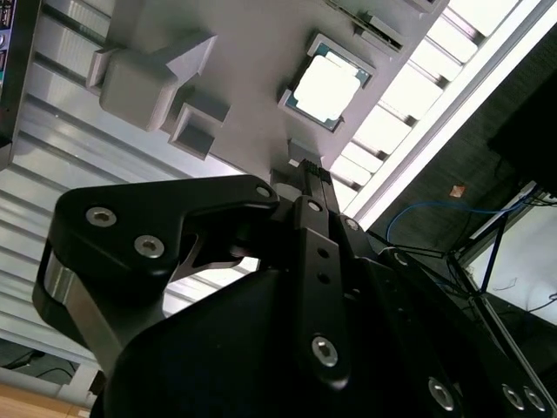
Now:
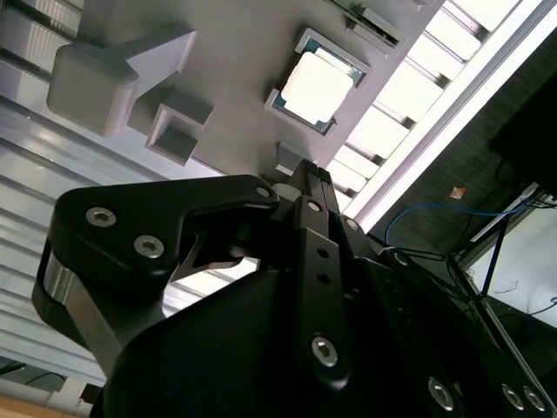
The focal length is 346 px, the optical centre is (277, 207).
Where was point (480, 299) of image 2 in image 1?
[480, 295]
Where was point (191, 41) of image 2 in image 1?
[211, 45]
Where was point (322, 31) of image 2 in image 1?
[332, 36]
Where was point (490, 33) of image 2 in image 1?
[486, 38]
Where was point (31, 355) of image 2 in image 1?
[47, 343]
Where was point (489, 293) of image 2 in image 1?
[488, 290]
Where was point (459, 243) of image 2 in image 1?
[458, 240]
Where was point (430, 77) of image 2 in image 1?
[431, 78]
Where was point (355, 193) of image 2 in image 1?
[360, 187]
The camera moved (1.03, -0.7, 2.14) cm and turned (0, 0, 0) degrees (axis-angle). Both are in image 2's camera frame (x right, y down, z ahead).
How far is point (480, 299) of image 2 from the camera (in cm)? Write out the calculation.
In image 1: (480, 295)
Lens distortion: small
Corrected for the turn = (480, 295) rotated by (0, 0, 0) degrees = (480, 295)
Shift in y = 295 - 299 = -4 px, too small to triangulate
Depth ≈ 109.9 cm
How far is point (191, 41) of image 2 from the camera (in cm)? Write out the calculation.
In image 1: (211, 45)
Lens distortion: small
Corrected for the turn = (211, 45) rotated by (0, 0, 0) degrees = (211, 45)
Shift in x = 211 - 191 = 20 px
Pixels from centre = 211 - 277 = -66 px
Depth = (focal length × move right - pixels from centre × move ahead) / shift = (346 × 1.03 - (-66) × 2.14) / 20 = (356.38 - (-141.24)) / 20 = 497.62 / 20 = 24.9 cm
